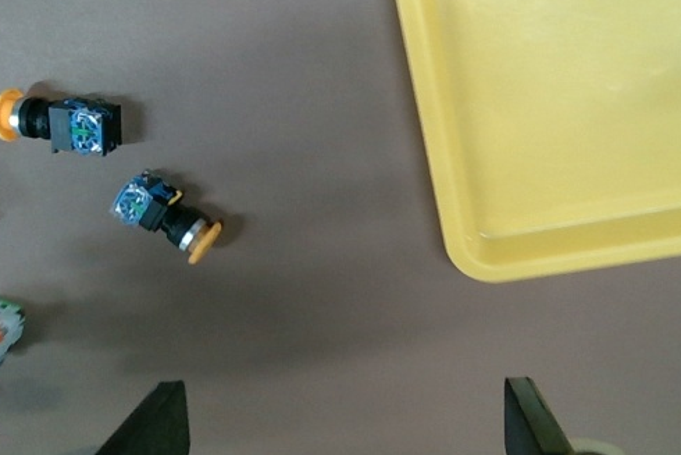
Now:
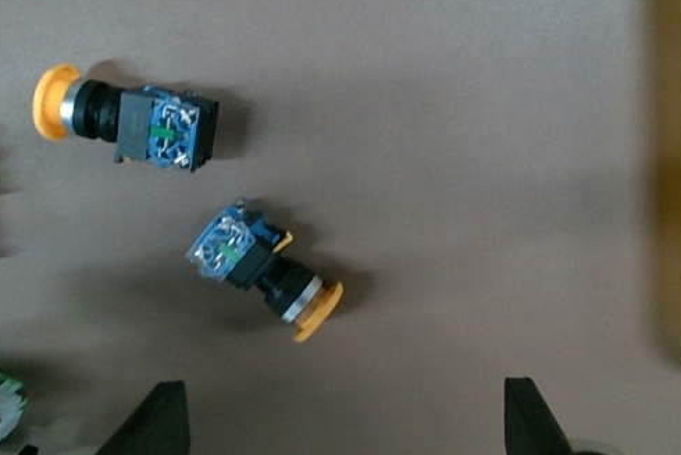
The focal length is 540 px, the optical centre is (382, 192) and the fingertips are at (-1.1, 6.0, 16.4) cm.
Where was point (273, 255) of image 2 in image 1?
[167, 207]
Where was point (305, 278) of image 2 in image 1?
[190, 222]
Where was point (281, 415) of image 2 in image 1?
[193, 315]
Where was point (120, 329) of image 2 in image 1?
[77, 263]
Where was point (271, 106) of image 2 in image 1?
[157, 105]
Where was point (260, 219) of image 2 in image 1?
[159, 183]
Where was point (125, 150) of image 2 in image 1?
[57, 145]
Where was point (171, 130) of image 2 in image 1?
[85, 129]
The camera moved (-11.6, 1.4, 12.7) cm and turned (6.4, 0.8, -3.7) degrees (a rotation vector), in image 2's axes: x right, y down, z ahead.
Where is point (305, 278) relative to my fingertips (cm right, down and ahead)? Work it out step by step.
In image 1: (190, 222)
Lens distortion: small
Without the rotation = (190, 222) rotated by (-6.4, -0.8, 3.7) degrees = (176, 270)
Disparity in x = 176 − 305 = -129 px
Pixels from centre = 176 − 382 = -206 px
Depth = (focal length × move right − pixels from centre × move ahead) ÷ disparity = (540 × (-11.6) − (-206) × 12.7) ÷ (-129) = (-6264 − (-2616.2)) ÷ (-129) = -3647.8 ÷ (-129) = 28.3 cm
Right of the camera = (x − centre x) × depth ÷ focal length = (305 − 382) × 28.3 ÷ 540 = -4.0 cm
Down from the camera = (y − centre y) × depth ÷ focal length = (278 − 192) × 28.3 ÷ 540 = 4.5 cm
From the fingertips = (right, down, depth) − fingertips = (-4.0, 4.5, 28.3) − (-1.1, 6.0, 16.4) = (-2.9, -1.5, 11.9) cm
Between the fingers? no
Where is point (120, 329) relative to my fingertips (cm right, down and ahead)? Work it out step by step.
In image 1: (77, 263)
Lens distortion: small
Without the rotation = (77, 263) rotated by (-6.4, -0.8, 3.7) degrees = (55, 305)
Disparity in x = 55 − 120 = -65 px
Pixels from centre = 55 − 382 = -327 px
Depth = (focal length × move right − pixels from centre × move ahead) ÷ disparity = (540 × (-11.6) − (-327) × 12.7) ÷ (-65) = (-6264 − (-4152.9)) ÷ (-65) = -2111.1 ÷ (-65) = 32.5 cm
Right of the camera ≈ -16.0 cm
Down from the camera ≈ 8.3 cm
From the fingertips = (right, down, depth) − fingertips = (-16.0, 8.3, 32.5) − (-1.1, 6.0, 16.4) = (-14.9, 2.3, 16.1) cm
Between the fingers? no
